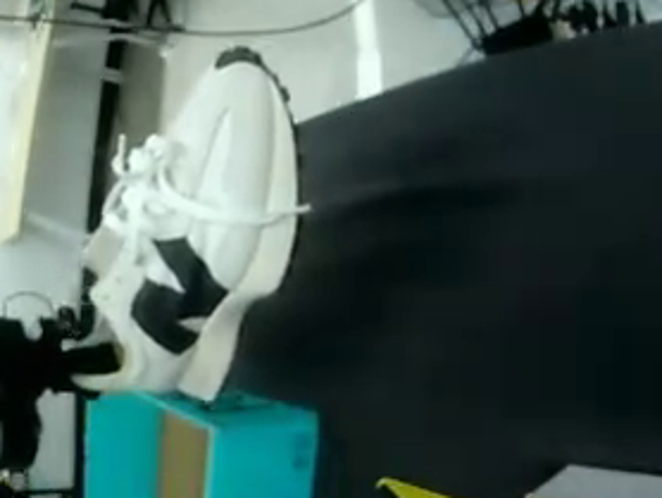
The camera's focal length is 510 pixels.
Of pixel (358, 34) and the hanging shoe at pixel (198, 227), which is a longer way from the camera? Pixel (358, 34)
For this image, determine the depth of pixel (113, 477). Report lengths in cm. 76.7 cm
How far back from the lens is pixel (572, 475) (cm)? 34.6 cm
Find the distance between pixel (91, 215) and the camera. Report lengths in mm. 3201 mm
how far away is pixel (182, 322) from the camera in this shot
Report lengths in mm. 334 mm
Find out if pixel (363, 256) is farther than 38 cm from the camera Yes
